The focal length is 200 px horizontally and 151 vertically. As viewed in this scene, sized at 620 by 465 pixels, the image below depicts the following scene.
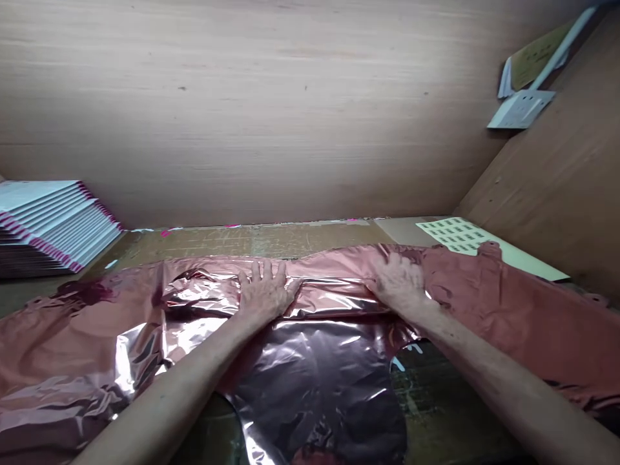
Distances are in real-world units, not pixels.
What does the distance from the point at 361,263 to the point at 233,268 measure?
0.288 meters

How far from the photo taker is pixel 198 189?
50.7 centimetres

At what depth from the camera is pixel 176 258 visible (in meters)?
0.460

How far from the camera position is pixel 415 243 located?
1.008m

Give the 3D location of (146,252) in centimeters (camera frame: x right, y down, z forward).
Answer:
(-39.6, 6.5, 47.8)

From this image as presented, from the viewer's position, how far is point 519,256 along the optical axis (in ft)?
1.698

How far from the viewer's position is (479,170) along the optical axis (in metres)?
0.619

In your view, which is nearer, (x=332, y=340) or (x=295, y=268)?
(x=332, y=340)

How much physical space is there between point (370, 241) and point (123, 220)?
674mm

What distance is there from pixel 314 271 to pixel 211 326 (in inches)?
9.06

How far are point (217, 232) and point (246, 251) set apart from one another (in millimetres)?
134

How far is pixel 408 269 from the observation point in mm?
338

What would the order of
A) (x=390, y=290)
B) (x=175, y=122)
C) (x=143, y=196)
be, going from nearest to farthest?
(x=390, y=290)
(x=175, y=122)
(x=143, y=196)

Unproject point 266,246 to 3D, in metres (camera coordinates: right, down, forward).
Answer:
(-0.112, 0.048, 0.519)

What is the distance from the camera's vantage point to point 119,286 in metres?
0.383

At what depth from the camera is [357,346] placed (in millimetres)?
309

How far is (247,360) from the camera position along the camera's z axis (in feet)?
0.912

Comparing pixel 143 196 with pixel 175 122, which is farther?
pixel 143 196

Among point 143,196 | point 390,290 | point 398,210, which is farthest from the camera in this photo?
point 398,210

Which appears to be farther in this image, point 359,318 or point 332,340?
point 359,318

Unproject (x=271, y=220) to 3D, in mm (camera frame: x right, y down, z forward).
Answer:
(-117, -48, 623)

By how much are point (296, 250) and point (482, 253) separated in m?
0.471

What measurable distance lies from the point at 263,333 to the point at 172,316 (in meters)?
0.163
